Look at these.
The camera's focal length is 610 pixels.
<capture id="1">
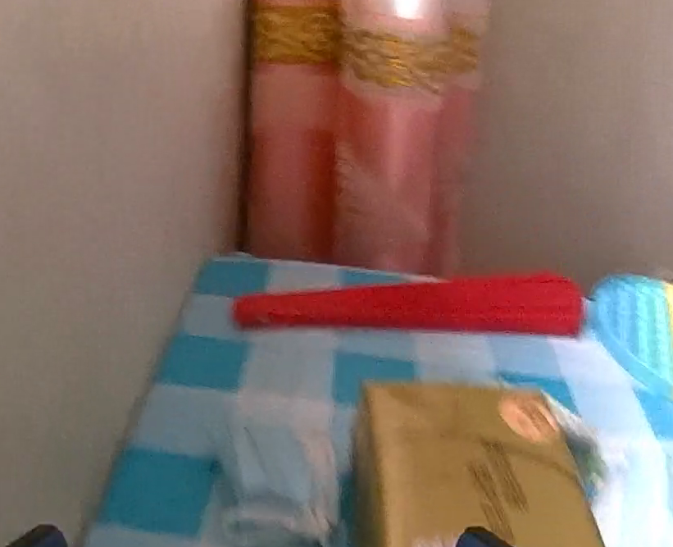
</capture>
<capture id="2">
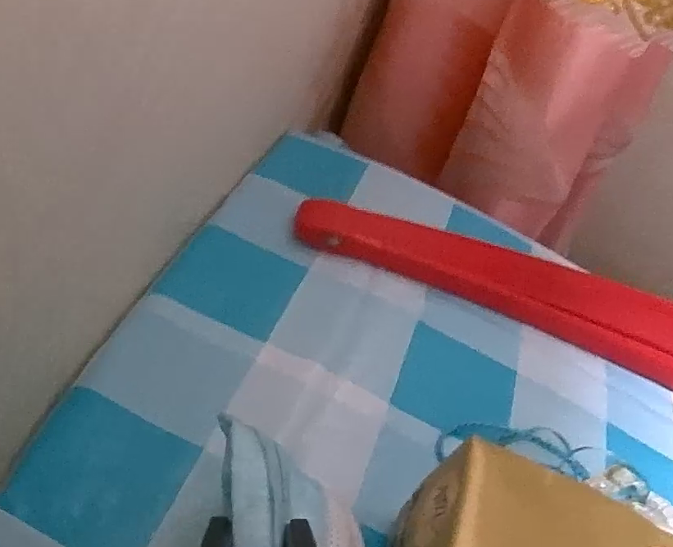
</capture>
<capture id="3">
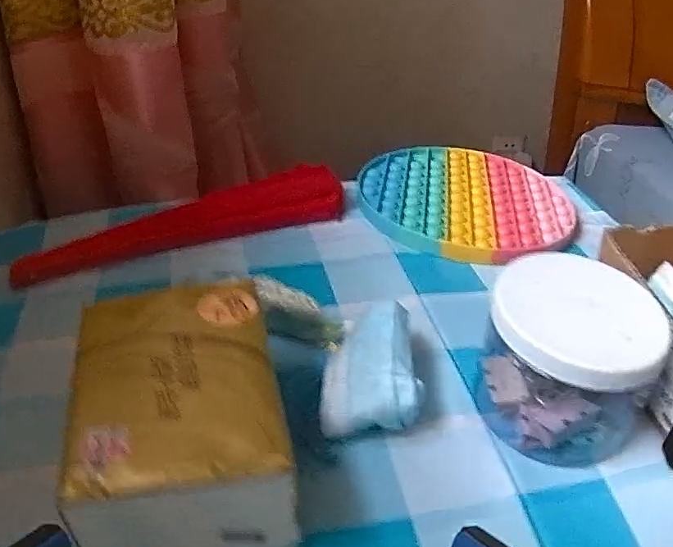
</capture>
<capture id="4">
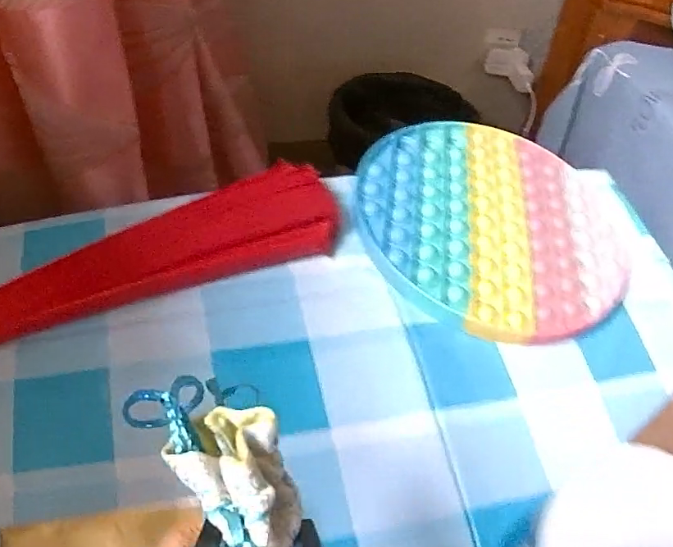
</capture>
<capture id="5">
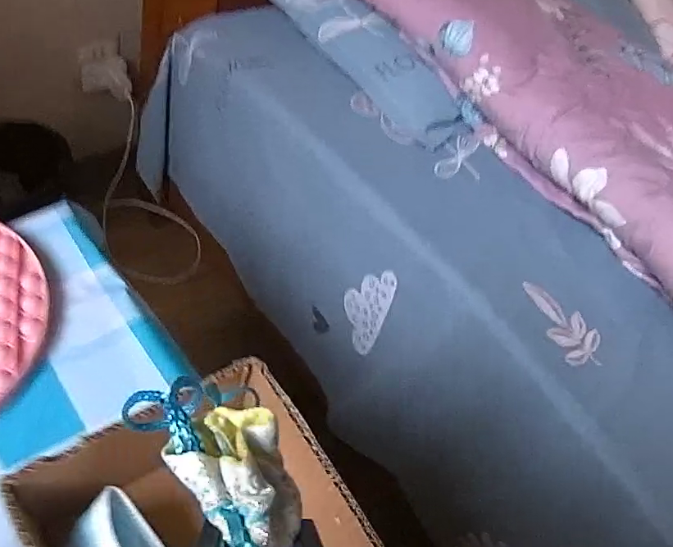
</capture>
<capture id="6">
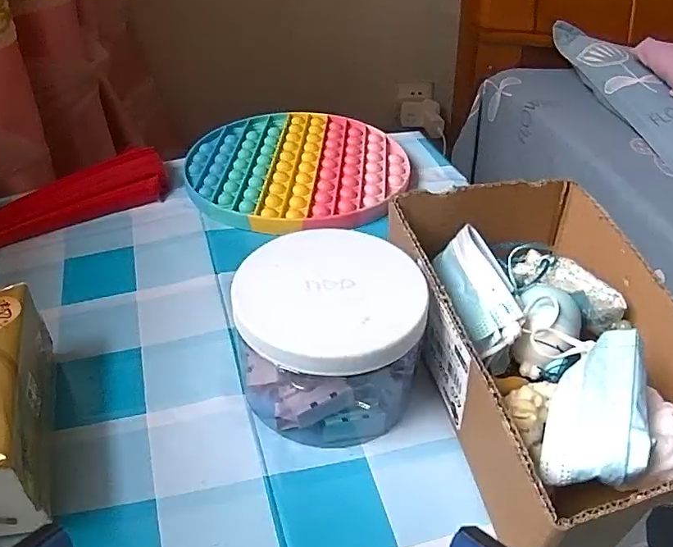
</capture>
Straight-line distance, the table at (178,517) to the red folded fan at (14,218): thirty-two centimetres.
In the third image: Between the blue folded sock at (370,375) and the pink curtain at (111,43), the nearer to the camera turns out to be the blue folded sock.
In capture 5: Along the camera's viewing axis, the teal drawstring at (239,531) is twelve centimetres out.
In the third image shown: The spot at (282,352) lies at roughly thirty-seven centimetres from the camera.
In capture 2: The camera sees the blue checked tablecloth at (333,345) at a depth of twenty-six centimetres.
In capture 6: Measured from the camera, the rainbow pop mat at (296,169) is fifty-two centimetres away.
